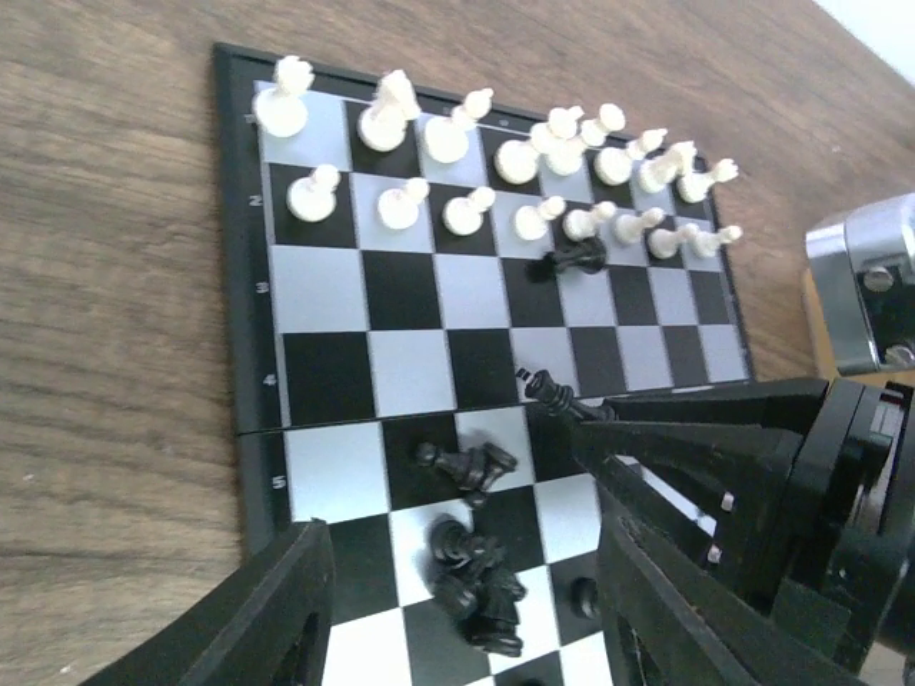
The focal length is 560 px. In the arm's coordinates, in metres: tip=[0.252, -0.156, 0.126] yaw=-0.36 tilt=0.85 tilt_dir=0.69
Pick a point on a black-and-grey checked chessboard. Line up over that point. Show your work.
Black-and-grey checked chessboard: pixel (382, 342)
Where the gripper would land: (298, 529)
Offset right in the image ≈ 0.022 m
Offset up in the image ≈ 0.067 m
Image right, in the arm's axes = (cos(yaw), sin(yaw)) = (cos(-0.36), sin(-0.36)) = (0.936, -0.352)
Image up, in the arm's axes = (-sin(yaw), cos(yaw)) = (0.352, 0.936)
Move = offset right × image right + offset up × image up = 0.022 × (0.936, -0.352) + 0.067 × (0.352, 0.936) = (0.044, 0.055) m
Goal = tip + move = (0.252, -0.156) + (0.044, 0.055) = (0.296, -0.101) m
Distance to move = √(0.044² + 0.055²) = 0.070 m
Lined up already (within 0.02 m)? 0.070 ≥ 0.02, so no
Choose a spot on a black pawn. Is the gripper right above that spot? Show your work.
Black pawn: pixel (586, 256)
Where the gripper would land: (298, 529)
Offset right in the image ≈ 0.121 m
Offset up in the image ≈ 0.121 m
Image right, in the arm's axes = (cos(yaw), sin(yaw)) = (cos(-0.36), sin(-0.36)) = (0.936, -0.352)
Image up, in the arm's axes = (-sin(yaw), cos(yaw)) = (0.352, 0.936)
Move = offset right × image right + offset up × image up = 0.121 × (0.936, -0.352) + 0.121 × (0.352, 0.936) = (0.156, 0.071) m
Goal = tip + move = (0.252, -0.156) + (0.156, 0.071) = (0.408, -0.085) m
Distance to move = √(0.156² + 0.071²) = 0.171 m
Lined up (within 0.02 m)? 0.171 ≥ 0.02, so no
